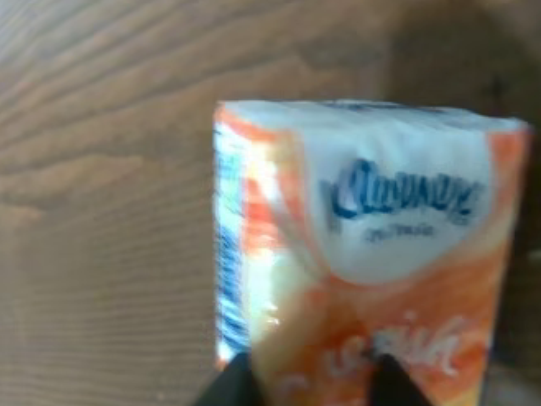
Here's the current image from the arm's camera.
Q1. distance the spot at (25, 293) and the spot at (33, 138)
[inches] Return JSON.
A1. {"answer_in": 3.0}

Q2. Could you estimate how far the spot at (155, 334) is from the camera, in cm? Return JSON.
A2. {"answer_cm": 19.5}

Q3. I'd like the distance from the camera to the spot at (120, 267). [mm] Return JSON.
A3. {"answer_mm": 209}

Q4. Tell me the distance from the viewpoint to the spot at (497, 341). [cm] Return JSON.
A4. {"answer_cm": 10.8}

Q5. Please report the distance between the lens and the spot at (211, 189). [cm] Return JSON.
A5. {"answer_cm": 17.0}

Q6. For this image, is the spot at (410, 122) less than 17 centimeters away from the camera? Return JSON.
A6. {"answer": true}

